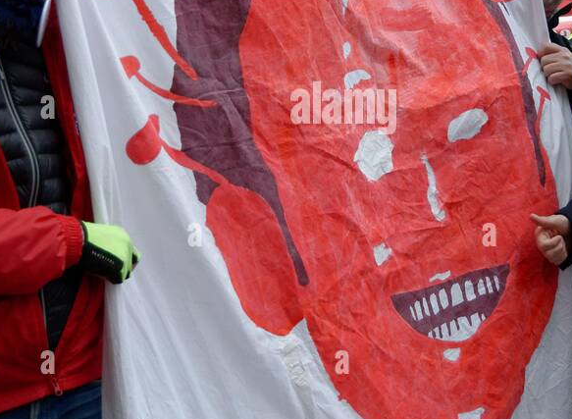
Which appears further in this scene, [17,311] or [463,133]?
[463,133]

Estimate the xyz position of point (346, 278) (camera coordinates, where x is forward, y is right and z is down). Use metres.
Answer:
(2.45, 0.14, 0.15)

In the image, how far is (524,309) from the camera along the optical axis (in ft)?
8.84

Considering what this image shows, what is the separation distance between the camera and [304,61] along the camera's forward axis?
2489 mm

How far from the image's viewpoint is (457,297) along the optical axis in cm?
260

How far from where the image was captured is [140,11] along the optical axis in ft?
7.49

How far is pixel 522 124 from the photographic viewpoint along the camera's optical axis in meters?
2.77

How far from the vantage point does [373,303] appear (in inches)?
97.4

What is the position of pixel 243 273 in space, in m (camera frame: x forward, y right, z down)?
(2.32, -0.09, 0.13)

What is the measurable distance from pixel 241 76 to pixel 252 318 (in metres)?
0.53

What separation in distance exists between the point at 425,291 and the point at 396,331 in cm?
13

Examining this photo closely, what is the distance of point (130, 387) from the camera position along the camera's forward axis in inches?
82.6

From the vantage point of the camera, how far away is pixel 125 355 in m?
2.09

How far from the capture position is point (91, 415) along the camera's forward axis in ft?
7.00

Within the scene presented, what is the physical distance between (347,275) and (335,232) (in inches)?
4.0

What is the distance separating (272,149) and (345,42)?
341mm

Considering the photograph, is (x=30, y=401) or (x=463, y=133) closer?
(x=30, y=401)

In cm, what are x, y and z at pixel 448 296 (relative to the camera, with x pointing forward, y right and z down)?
(259, 39, 21)

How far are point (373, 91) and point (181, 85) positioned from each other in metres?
0.50

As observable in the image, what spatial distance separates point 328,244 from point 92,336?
600mm

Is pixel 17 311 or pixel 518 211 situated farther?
pixel 518 211
